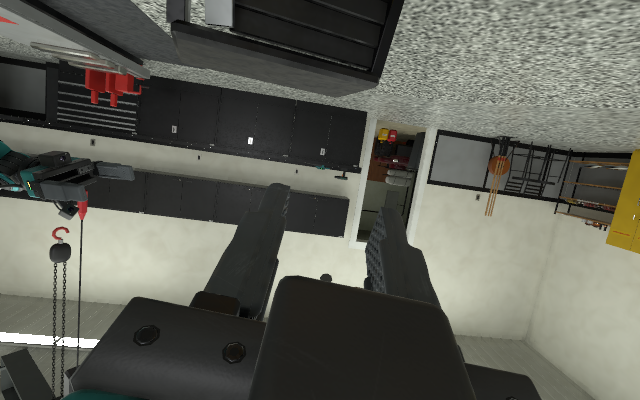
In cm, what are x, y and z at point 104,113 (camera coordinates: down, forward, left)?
(-129.2, 461.6, 321.8)

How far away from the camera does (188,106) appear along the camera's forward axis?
470.1 centimetres

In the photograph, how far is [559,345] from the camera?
595.3 cm

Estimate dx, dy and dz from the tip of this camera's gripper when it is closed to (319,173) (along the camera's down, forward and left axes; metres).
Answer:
(-0.504, 5.610, 0.014)

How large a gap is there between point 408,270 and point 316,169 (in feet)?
18.60

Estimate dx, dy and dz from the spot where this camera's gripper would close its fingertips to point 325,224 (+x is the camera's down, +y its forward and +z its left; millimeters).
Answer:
(432, 5416, -94)

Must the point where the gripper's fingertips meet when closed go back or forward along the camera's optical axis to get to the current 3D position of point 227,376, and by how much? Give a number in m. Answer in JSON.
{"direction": "back", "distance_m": 0.099}

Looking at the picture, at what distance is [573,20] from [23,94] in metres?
7.16

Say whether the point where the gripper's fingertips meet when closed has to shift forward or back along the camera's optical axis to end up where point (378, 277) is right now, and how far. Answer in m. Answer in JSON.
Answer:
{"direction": "back", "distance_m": 0.030}

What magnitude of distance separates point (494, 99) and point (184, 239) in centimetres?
531.7

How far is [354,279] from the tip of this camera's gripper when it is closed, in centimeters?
626.8

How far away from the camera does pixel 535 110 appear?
10.460 feet

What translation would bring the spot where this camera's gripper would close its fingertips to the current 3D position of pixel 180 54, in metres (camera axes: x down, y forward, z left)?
(-0.358, 0.583, 0.339)

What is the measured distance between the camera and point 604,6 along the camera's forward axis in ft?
4.10

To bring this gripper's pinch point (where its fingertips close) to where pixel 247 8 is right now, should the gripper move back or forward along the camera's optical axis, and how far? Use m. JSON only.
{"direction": "forward", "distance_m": 0.496}

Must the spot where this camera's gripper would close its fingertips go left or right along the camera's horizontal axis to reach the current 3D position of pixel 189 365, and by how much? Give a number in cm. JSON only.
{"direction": "left", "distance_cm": 3.0}

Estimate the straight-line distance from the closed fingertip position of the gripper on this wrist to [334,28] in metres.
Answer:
0.69

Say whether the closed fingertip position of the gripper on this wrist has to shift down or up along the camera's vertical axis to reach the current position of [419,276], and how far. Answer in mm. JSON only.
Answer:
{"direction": "down", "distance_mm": 18}

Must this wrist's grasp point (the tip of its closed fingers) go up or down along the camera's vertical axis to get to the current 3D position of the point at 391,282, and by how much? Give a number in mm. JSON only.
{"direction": "down", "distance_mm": 19}

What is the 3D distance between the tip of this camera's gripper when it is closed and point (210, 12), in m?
0.65
